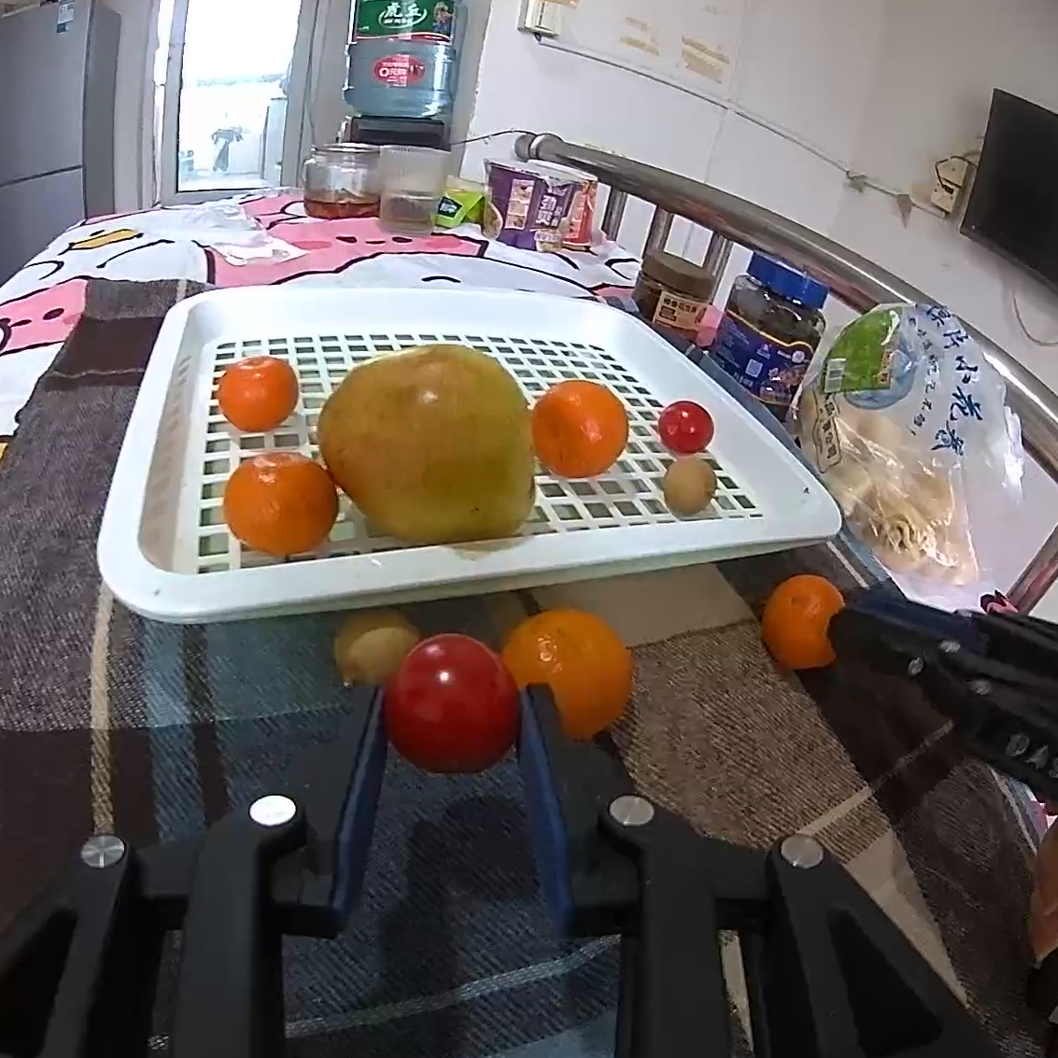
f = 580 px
Which way, left or right, should you tell someone standing in front of the camera and facing it to turn so the white slotted tray located at (185, 460) is straight ahead?
=> right
If the image were mirrored left to right before planning, on which side, left or right, would the white slotted tray located at (185, 460) appear?
=> right
